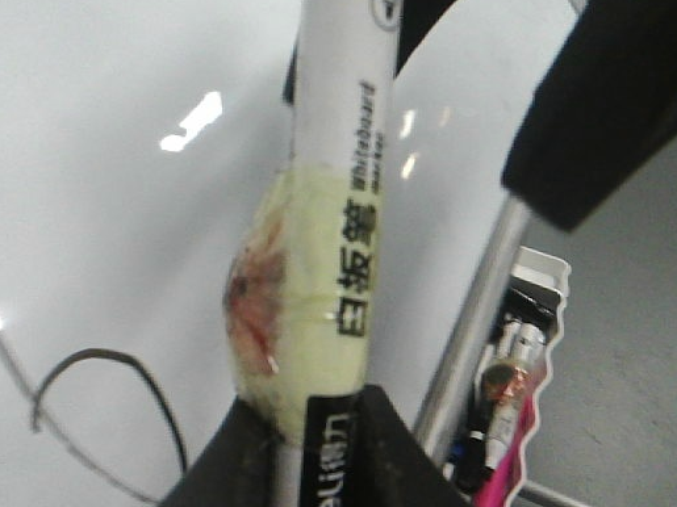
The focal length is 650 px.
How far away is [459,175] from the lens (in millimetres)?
313

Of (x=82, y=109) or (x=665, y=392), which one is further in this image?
(x=665, y=392)

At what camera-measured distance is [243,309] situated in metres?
0.10

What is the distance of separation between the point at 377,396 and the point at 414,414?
0.15 meters

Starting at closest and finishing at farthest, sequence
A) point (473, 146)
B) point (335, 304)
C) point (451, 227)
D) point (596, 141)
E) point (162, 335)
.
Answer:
point (335, 304) < point (596, 141) < point (162, 335) < point (451, 227) < point (473, 146)

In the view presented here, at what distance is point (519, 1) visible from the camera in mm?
395

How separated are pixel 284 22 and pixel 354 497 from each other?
0.630 ft

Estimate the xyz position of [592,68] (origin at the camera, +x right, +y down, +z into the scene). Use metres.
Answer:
(0.040, -0.030, 0.106)

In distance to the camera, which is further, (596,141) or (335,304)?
(596,141)

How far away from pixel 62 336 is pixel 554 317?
359mm

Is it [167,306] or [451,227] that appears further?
[451,227]

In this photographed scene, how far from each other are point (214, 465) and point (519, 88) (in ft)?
1.10

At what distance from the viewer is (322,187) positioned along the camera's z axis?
0.283 feet

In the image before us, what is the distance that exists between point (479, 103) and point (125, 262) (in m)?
0.22

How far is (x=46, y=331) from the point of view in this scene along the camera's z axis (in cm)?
16.3

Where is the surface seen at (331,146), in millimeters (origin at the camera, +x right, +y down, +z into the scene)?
(-1, -14, 86)

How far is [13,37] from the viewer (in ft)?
0.56

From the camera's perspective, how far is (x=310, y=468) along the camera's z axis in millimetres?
90

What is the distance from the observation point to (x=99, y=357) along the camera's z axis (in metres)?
0.17

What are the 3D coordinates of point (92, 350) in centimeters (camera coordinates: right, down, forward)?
(-6.5, 2.6, 17.0)

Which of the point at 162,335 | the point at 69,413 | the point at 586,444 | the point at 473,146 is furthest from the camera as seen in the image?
the point at 586,444

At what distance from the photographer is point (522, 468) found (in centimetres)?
39.7
